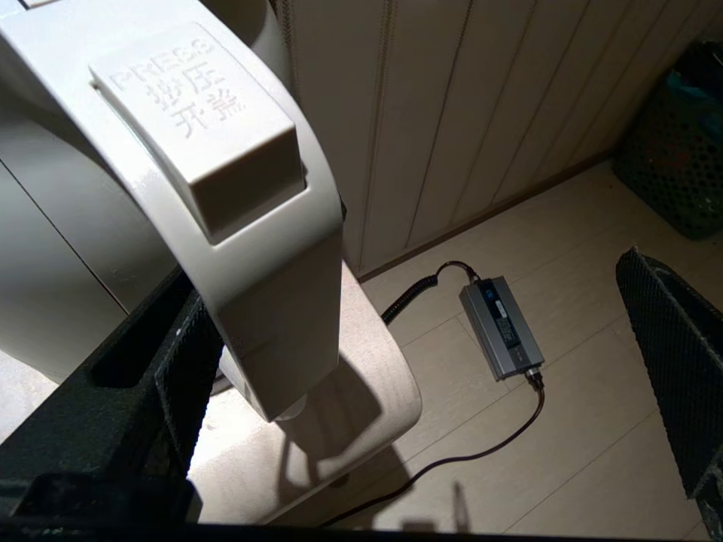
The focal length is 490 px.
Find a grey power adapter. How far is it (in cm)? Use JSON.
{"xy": [495, 315], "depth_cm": 107.8}
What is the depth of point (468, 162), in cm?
97.0
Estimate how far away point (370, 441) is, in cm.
26.3
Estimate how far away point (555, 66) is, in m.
0.836
